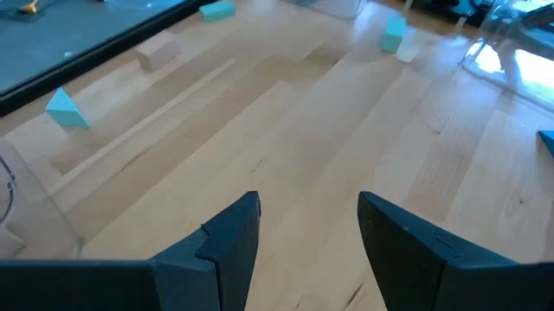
Which direction, right or left, would a robot push the bright blue block at (391, 40) to get it to the tan block at (158, 48)?
[A] right
[B] left
-> B
Hey, can you tell me if the tan block at (158, 48) is narrower than 9 cm?
[A] No
[B] Yes
-> B
